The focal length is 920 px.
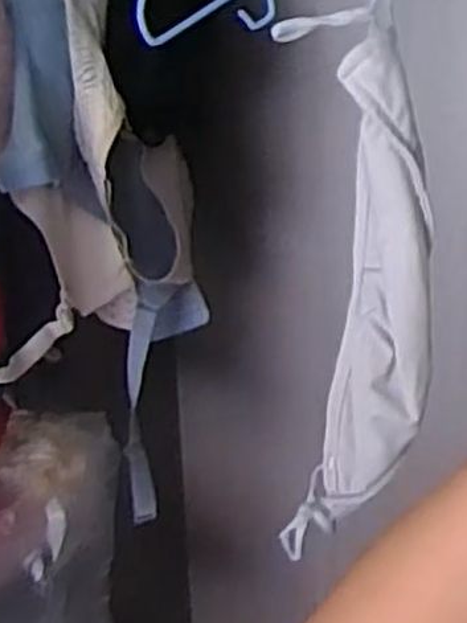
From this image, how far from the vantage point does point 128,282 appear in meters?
0.802

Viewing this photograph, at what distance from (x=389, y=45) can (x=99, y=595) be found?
0.526 metres

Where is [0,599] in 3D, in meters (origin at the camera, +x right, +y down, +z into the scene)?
(-0.177, 0.219, 0.694)

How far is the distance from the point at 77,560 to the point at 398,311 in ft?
1.411

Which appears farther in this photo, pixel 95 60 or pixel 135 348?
pixel 135 348

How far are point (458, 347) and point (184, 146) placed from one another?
314 millimetres

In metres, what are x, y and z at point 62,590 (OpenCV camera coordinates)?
(-0.136, 0.222, 0.726)

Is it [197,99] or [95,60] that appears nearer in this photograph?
[95,60]

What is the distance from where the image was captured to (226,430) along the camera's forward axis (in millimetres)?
1086

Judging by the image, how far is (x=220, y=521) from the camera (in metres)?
1.142

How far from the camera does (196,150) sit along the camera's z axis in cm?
86.6

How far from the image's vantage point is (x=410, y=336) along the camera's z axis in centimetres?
41.6

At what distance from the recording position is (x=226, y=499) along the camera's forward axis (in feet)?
3.712

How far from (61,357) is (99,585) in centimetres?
18.8

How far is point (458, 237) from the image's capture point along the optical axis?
0.809 meters

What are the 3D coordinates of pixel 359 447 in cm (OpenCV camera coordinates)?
(6.3, 6.8, 46.1)

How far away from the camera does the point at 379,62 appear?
0.388 m

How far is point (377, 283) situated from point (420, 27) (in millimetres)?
383

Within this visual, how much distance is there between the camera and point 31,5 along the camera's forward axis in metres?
0.617

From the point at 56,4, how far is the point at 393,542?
464mm
